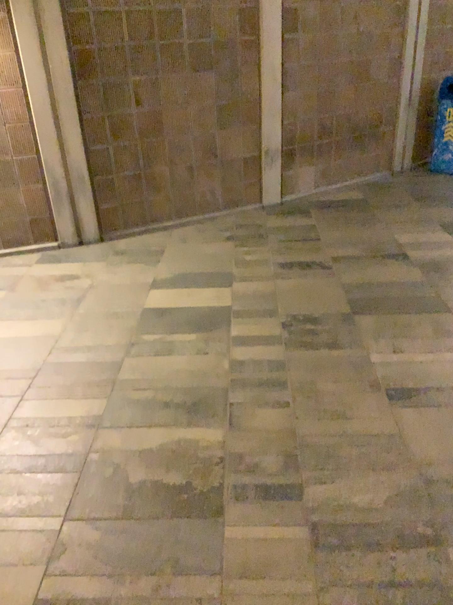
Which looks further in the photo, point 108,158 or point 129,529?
point 108,158

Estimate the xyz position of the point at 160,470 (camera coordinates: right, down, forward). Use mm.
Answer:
(-269, 721, 2086)

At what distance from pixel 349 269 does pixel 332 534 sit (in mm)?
2315

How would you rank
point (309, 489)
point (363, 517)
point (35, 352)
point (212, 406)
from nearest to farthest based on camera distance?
point (363, 517) < point (309, 489) < point (212, 406) < point (35, 352)

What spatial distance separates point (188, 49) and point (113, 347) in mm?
2774

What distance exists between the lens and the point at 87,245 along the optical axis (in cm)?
448

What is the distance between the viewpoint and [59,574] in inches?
66.7

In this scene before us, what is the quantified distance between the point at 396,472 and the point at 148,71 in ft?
12.0

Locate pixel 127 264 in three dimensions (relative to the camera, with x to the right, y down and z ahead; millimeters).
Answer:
(-791, -251, 4062)

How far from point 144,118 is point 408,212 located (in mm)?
2613

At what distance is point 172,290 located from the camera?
360 centimetres

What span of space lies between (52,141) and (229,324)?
7.33 feet

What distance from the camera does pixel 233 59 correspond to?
178 inches

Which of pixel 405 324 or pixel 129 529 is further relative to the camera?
pixel 405 324

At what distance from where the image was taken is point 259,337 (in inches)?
117

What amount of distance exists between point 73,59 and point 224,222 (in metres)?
1.89

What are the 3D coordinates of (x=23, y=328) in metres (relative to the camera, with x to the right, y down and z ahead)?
(-1.29, 0.21, 3.21)

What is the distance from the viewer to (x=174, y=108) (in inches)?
175

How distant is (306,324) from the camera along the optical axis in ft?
10.2

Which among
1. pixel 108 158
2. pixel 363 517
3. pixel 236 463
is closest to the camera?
pixel 363 517

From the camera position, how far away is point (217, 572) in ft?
5.48

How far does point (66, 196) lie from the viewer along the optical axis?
4.34 m

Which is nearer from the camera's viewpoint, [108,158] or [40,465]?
[40,465]
